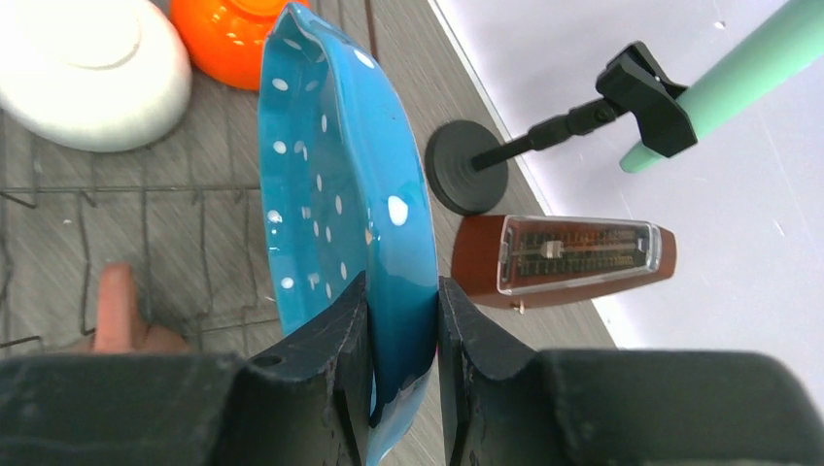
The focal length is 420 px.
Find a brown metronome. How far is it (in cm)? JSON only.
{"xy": [531, 261], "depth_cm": 39.1}
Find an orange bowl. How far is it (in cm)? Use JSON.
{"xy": [224, 26], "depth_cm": 29.7}
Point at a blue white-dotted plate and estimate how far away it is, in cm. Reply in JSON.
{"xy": [330, 211], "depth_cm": 21.7}
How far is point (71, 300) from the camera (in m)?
0.289
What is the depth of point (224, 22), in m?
0.297
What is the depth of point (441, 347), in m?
0.115
